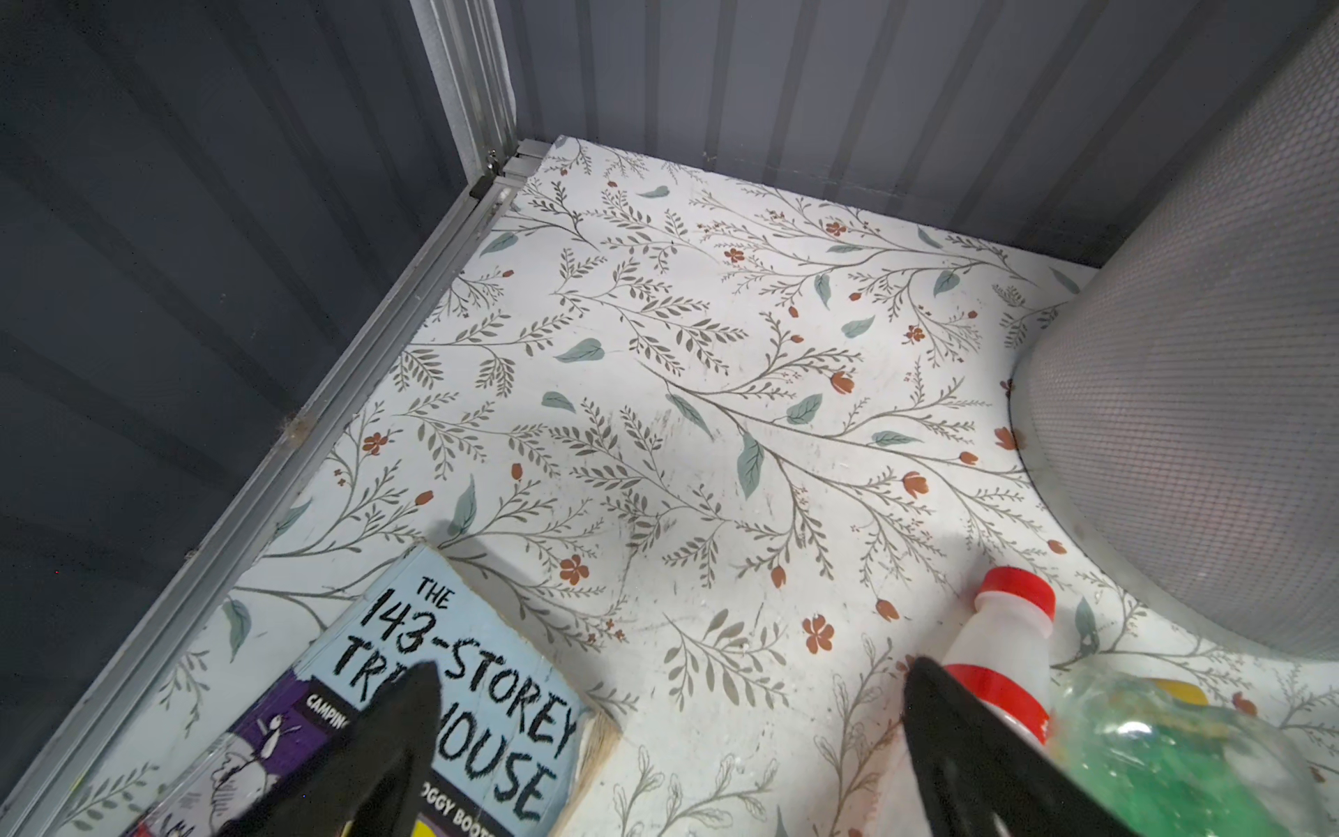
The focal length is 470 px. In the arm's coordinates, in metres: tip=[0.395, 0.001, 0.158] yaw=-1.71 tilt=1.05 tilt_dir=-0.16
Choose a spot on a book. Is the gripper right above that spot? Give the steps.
Book: at (527, 742)
Spot straight below the gripper: (650, 723)
Gap right in the picture: about -0.049 m
Gap up in the picture: about -0.007 m
Picture right, in the arm's axes = (cos(yaw), sin(yaw)) = (cos(-1.71), sin(-1.71)) = (-0.139, -0.990)
Picture up, in the arm's axes = (-sin(yaw), cos(yaw)) = (0.990, -0.139)
Move = gap right * picture right + gap up * picture up = -0.049 * (-0.139, -0.990) + (-0.007) * (0.990, -0.139) = (0.000, 0.049) m
New position = tip + move = (0.395, 0.001) + (0.000, 0.049) = (0.395, 0.050) m
Distance to move = sqrt(0.000^2 + 0.049^2) = 0.049 m
Lined up (within 0.02 m)? 0.049 >= 0.02, so no
